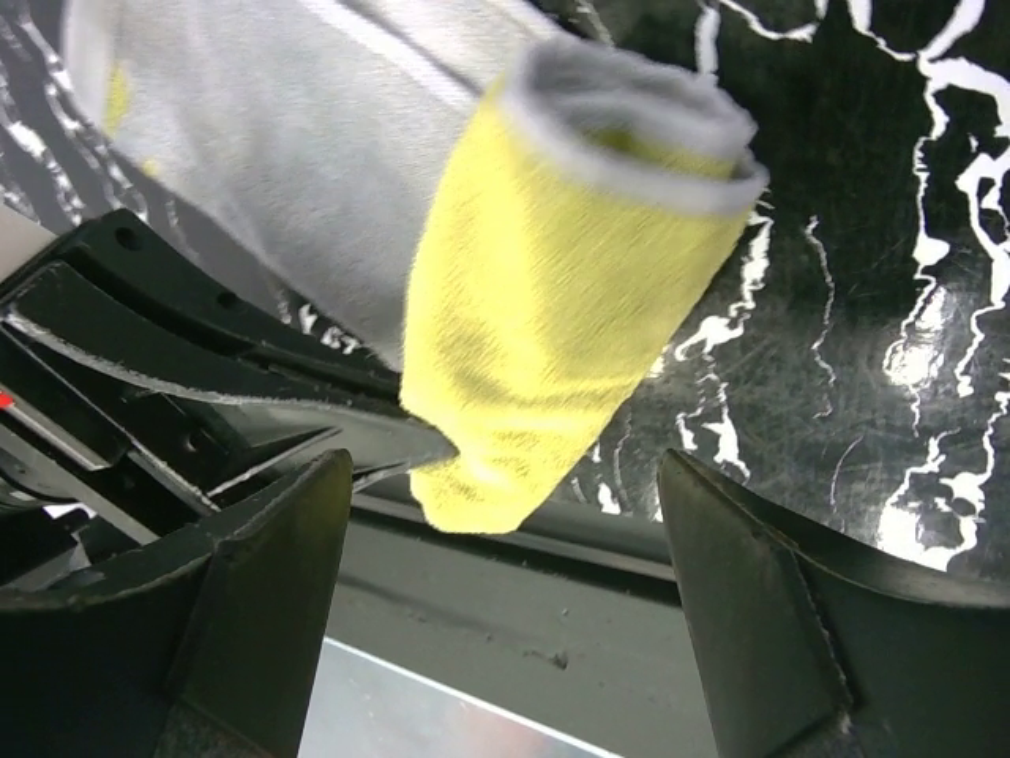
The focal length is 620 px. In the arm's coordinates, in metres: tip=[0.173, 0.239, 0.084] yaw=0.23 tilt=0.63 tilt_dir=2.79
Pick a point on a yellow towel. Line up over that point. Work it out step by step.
Yellow towel: at (602, 185)
Spot straight below the gripper: (547, 421)
Offset right in the picture ≈ 0.011 m
Offset up in the picture ≈ 0.063 m
Picture right, in the arm's axes = (cos(yaw), sin(yaw)) = (cos(0.23), sin(0.23)) = (0.974, 0.228)
Picture up, in the arm's axes = (-sin(yaw), cos(yaw)) = (-0.228, 0.974)
Move = offset right · picture right + offset up · picture up = 0.011 · (0.974, 0.228) + 0.063 · (-0.228, 0.974) = (-0.004, 0.064) m
New position = tip + move = (0.173, 0.239) + (-0.004, 0.064) = (0.169, 0.303) m
Length of the move = √((-0.004)² + 0.064²) = 0.064 m
Already lined up (within 0.02 m)? 0.064 ≥ 0.02, so no
